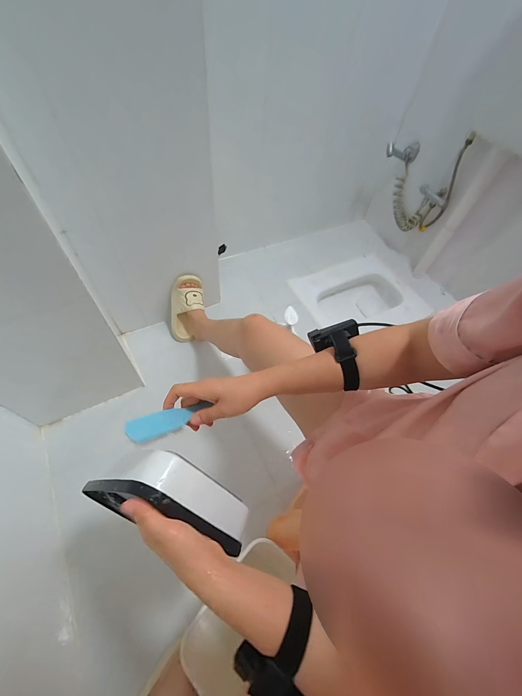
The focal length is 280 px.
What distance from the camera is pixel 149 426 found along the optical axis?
350 millimetres

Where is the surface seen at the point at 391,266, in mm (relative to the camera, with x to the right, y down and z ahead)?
(640, -401, 1379)

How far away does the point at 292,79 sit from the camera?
775 millimetres

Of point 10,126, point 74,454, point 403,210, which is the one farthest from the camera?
point 403,210

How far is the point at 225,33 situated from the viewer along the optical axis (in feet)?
2.426

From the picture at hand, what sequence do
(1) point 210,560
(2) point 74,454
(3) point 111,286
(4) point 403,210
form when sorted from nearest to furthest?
(1) point 210,560 < (2) point 74,454 < (3) point 111,286 < (4) point 403,210

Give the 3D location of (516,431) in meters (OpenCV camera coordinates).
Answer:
(0.166, 0.054, 0.182)

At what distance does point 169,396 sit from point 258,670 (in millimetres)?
290

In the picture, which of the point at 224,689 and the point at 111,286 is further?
the point at 111,286

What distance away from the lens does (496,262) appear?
3.775ft

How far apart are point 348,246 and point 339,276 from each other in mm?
152

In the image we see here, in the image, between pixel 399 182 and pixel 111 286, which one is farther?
pixel 399 182

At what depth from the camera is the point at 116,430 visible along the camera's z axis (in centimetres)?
84.3

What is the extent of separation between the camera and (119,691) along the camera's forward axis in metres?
0.514

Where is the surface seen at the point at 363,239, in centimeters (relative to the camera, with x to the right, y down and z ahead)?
(49.4, -52.3, 135.9)

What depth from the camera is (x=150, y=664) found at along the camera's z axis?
0.574m

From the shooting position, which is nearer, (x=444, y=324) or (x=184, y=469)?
(x=444, y=324)

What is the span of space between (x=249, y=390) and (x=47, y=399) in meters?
0.644

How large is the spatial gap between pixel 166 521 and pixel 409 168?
1.637 m

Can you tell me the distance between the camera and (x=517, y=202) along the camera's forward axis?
3.196 ft

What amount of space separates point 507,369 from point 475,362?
5.5 cm

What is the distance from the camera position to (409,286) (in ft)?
4.427

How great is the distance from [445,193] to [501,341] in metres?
1.330
